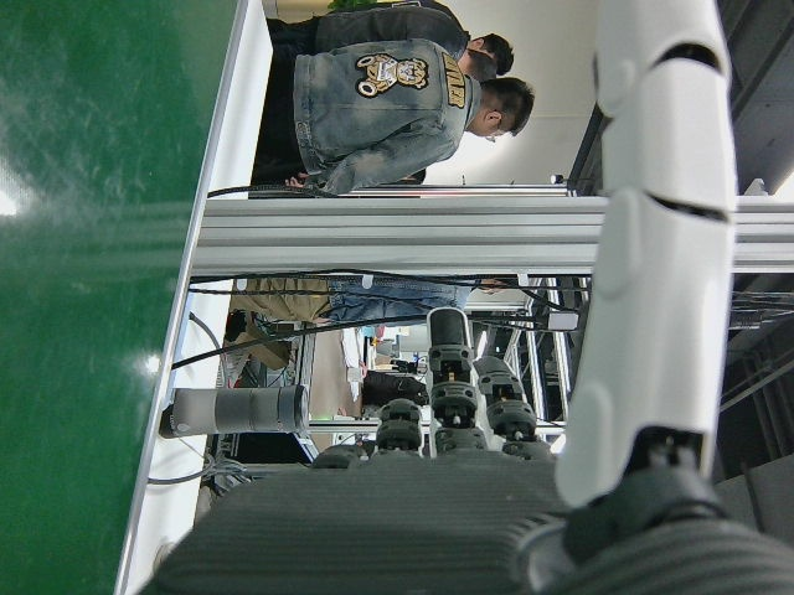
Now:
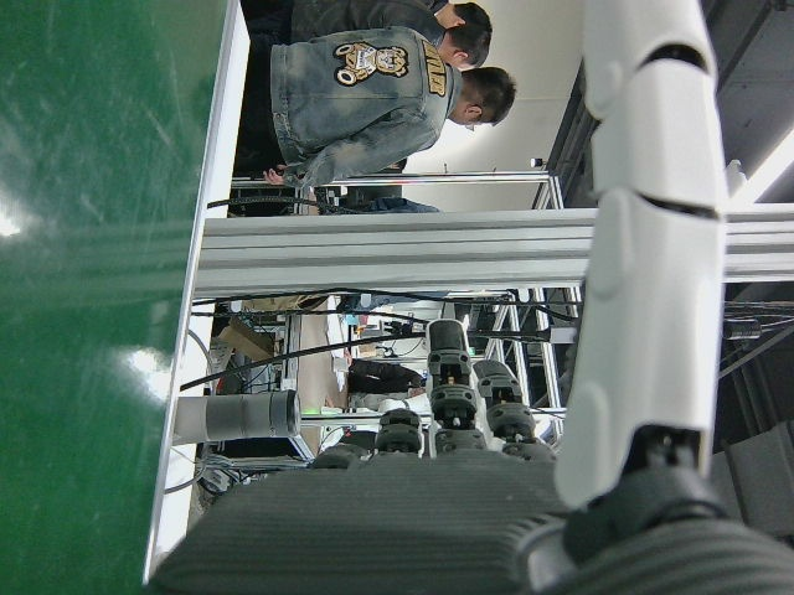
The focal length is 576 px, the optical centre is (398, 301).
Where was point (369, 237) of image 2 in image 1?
[373, 219]
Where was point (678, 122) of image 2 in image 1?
moved
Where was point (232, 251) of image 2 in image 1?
[238, 229]
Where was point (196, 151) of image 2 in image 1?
[199, 116]
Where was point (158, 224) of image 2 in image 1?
[154, 175]
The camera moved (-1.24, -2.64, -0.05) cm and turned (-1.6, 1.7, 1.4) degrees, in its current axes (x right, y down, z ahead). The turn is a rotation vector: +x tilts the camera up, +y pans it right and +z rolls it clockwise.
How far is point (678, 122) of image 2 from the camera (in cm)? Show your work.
Same point in image 1: it moved, so can't triangulate
Estimated depth ≈ 7.2 cm
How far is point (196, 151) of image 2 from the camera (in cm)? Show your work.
Same point in image 1: (199, 116)
Lens distortion: small
With the camera's turn undone = (199, 116) rotated by (1.6, -1.7, -1.4) degrees = (173, 101)
Parallax in y = 101 − 151 = -50 px
Pixels from centre = 101 − 301 = -200 px
Depth = (focal length × move down − pixels from centre × move ahead) / parallax = (576 × (-2.64) − (-200) × (-0.05)) / (-50) = (-1520.64 − 10) / (-50) = -1530.64 / (-50) = 30.6 cm
